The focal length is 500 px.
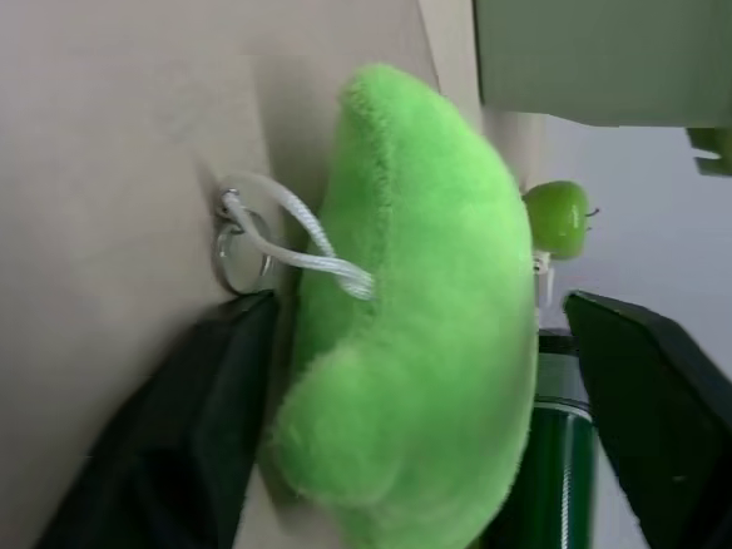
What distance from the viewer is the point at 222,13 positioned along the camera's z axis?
96mm

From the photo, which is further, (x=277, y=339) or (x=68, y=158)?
(x=277, y=339)

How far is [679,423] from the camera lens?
6.6 centimetres

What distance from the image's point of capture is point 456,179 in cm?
9.3

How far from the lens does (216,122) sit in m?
0.096

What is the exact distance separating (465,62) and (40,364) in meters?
0.277

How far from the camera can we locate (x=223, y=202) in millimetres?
97

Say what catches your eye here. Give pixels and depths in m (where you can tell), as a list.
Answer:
- toy [416,327]: 0.082 m
- metal ring [242,243]

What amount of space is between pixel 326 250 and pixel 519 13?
10.00 inches

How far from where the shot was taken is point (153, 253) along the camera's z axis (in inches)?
3.24

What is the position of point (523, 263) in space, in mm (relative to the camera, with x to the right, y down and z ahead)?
(33, -2, 102)

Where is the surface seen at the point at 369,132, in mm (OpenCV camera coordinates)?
(1, -26, 90)

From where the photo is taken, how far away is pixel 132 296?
0.079m

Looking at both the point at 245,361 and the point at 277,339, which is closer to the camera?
the point at 245,361

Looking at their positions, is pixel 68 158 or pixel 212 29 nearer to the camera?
pixel 68 158

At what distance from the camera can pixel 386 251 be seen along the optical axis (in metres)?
0.088

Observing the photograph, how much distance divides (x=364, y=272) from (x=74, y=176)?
46mm

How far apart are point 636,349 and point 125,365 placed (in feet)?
0.264
